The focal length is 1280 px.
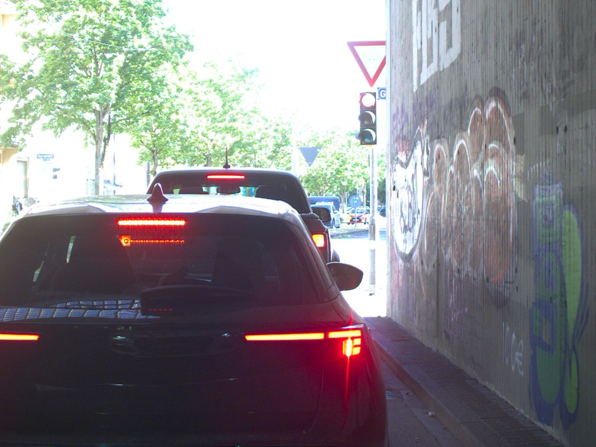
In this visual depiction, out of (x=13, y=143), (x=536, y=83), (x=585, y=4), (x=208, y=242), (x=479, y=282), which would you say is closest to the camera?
(x=208, y=242)

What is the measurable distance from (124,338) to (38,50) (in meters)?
57.1

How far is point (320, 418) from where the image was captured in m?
4.34

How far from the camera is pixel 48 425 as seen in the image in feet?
14.3

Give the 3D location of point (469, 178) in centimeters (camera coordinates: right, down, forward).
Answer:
(145, -38, 1082)

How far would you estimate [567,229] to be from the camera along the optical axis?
7.51 meters

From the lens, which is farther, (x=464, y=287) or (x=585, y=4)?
(x=464, y=287)

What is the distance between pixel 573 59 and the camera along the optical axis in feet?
24.2

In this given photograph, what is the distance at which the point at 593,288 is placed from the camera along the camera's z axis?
6.93 m

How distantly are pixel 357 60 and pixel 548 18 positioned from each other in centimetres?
1179

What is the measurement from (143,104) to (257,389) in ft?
185

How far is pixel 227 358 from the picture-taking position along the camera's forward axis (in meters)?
4.20

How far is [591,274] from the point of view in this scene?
22.9 ft

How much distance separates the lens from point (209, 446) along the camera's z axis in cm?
425

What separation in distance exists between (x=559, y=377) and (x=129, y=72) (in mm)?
47918

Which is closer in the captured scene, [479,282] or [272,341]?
[272,341]

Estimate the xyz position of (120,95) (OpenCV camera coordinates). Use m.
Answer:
(-7.39, -5.31, 53.12)

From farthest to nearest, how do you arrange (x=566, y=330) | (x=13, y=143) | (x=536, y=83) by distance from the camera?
1. (x=13, y=143)
2. (x=536, y=83)
3. (x=566, y=330)

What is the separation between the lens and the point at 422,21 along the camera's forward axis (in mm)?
13677

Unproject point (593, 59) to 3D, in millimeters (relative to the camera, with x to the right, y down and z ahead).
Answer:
(1595, -882, 6913)

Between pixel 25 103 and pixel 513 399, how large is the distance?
194 feet

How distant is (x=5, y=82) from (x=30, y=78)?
1109mm

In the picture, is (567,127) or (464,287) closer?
(567,127)
